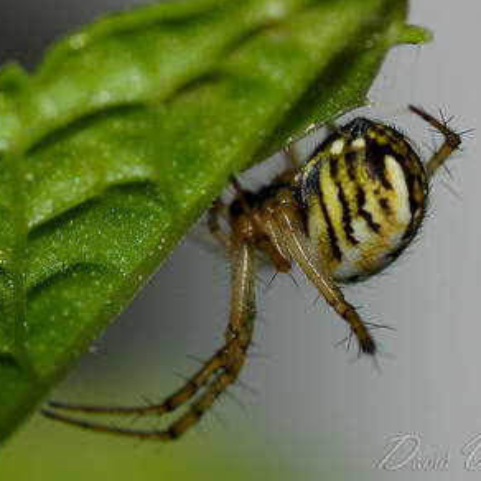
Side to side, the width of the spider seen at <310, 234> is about 6 millimetres.
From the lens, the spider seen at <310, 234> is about 47 millimetres away.
